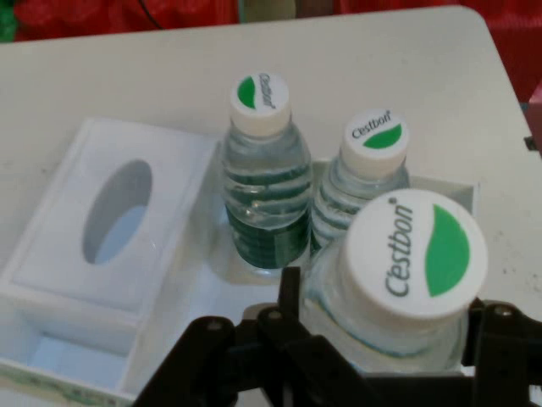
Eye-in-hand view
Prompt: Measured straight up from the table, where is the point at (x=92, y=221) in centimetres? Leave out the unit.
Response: 6.8

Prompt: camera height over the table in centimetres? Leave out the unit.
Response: 39.3

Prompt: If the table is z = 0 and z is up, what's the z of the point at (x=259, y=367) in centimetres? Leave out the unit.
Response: 25.6

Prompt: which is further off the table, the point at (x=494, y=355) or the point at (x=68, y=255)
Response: point at (x=494, y=355)

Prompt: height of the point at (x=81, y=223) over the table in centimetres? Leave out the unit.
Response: 7.8

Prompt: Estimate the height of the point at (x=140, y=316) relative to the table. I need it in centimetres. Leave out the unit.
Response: 8.1

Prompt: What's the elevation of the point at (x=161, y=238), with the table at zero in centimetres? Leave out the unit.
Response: 8.0

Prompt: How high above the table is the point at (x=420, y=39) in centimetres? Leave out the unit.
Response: 0.0

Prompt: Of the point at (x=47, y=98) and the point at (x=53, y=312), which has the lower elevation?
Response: point at (x=47, y=98)

